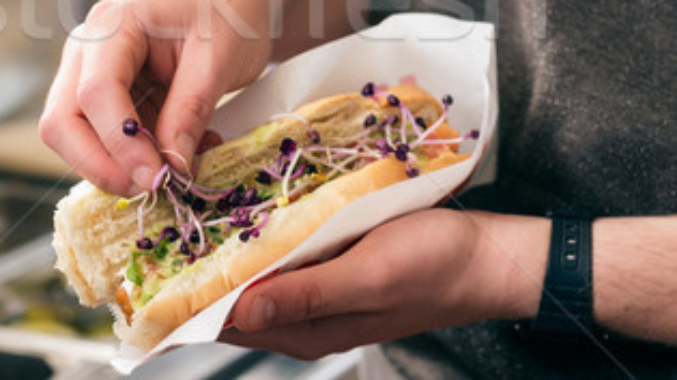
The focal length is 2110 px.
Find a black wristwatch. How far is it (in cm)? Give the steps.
Pixel: (568, 275)
Opposite edges: (562, 333), (574, 207)
Span in the image = sqrt((574 - 562)^2 + (333 - 207)^2) = 127 px
Physical span: about 6.9 cm
Depth = focal length * physical span / span in the image = 2110 * 6.9 / 127 = 114.6 cm
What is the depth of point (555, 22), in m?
1.213
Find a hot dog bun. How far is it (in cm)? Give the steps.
Pixel: (235, 256)
Opposite edges: (76, 290), (441, 110)
Span in the image = sqrt((441 - 76)^2 + (290 - 110)^2) = 407 px
Physical span: about 23.3 cm
Depth = focal length * physical span / span in the image = 2110 * 23.3 / 407 = 120.8 cm
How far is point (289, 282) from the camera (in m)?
1.103
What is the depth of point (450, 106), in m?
1.281
